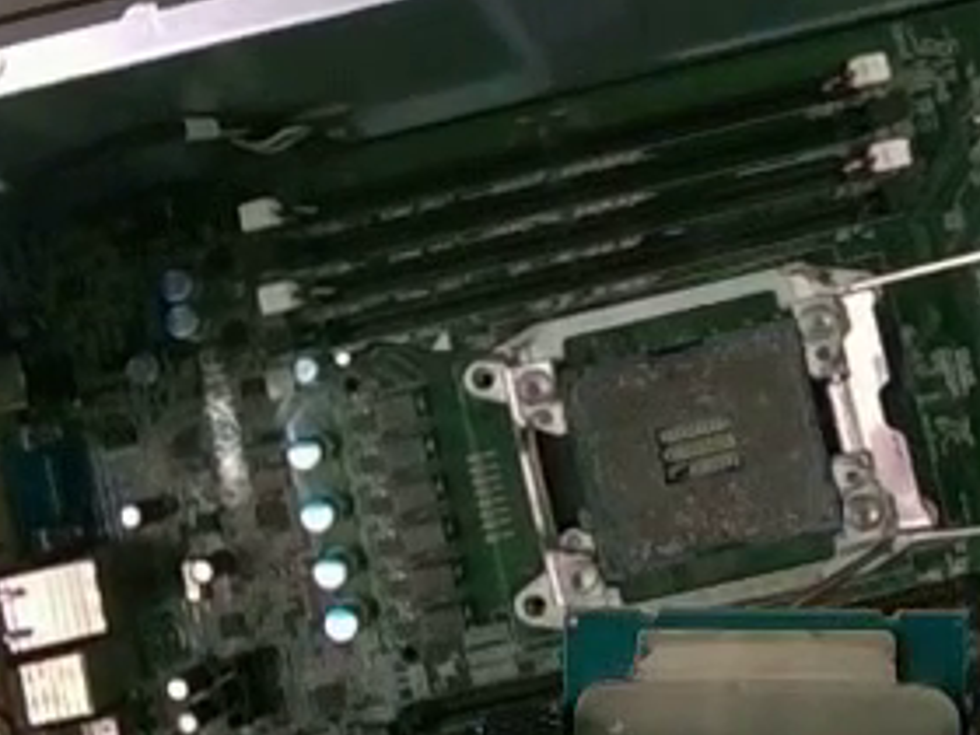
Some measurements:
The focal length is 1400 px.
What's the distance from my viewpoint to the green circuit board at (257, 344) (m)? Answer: 0.338
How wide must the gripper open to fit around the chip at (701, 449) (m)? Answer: 0.059
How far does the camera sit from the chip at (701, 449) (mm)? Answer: 333
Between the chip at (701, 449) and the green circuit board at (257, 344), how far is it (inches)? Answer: 4.4
